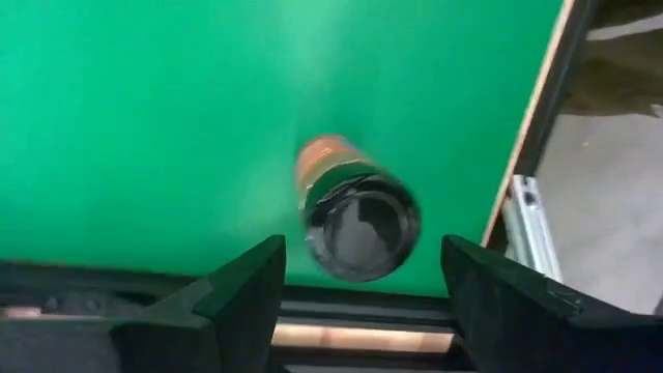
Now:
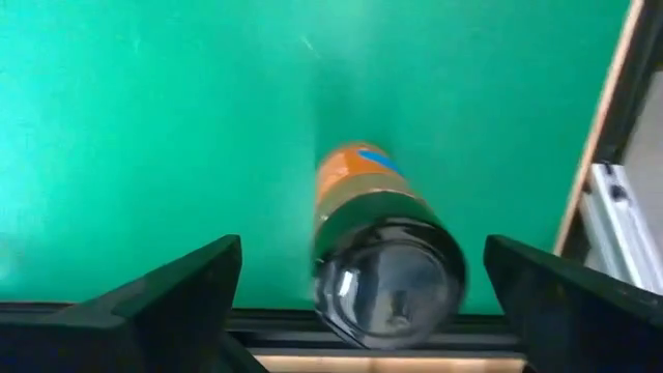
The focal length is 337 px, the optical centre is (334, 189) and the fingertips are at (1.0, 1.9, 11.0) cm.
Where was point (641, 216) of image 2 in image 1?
[545, 217]
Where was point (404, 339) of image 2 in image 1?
[366, 272]
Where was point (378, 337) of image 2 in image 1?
[347, 268]
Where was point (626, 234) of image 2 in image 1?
[533, 231]
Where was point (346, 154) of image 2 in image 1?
[325, 141]
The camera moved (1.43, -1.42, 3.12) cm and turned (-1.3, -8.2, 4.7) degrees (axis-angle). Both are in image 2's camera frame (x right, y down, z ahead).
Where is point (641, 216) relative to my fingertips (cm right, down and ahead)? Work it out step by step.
Same point in image 1: (545, 217)
Lens distortion: small
Corrected for the turn = (545, 217) rotated by (1.3, 8.2, -4.7) degrees = (620, 191)
Disparity in y = 191 - 216 = -25 px
Pixels from centre = 191 - 189 = 2 px
Depth = (focal length * move down - pixels from centre * move ahead) / disparity = (337 * (-1.42) - 2 * 3.12) / (-25) = (-478.54 - 6.24) / (-25) = -484.78 / (-25) = 19.4 cm
Right of the camera ≈ 18.0 cm
Down from the camera ≈ 1.5 cm
Offset = (right, down, depth) - fingertips = (18.0, 1.5, 19.4) - (1.0, 1.9, 11.0) = (17.0, -0.4, 8.4) cm
Would closing now pinch that exact spot? no
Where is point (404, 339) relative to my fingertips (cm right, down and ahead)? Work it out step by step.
Same point in image 1: (366, 272)
Lens distortion: small
Corrected for the turn = (366, 272) rotated by (1.3, 8.2, -4.7) degrees = (422, 261)
Disparity in y = 261 - 339 = -78 px
Pixels from centre = 261 - 189 = 72 px
Depth = (focal length * move down - pixels from centre * move ahead) / disparity = (337 * (-1.42) - 72 * 3.12) / (-78) = (-478.54 - 224.64) / (-78) = -703.18 / (-78) = 9.0 cm
Right of the camera = (x - centre x) * depth / focal length = (404 - 334) * 9.0 / 337 = 1.9 cm
Down from the camera = (y - centre y) * depth / focal length = (339 - 189) * 9.0 / 337 = 4.0 cm
Offset = (right, down, depth) - fingertips = (1.9, 4.0, 9.0) - (1.0, 1.9, 11.0) = (0.9, 2.1, -2.0) cm
Would closing now pinch that exact spot? maybe
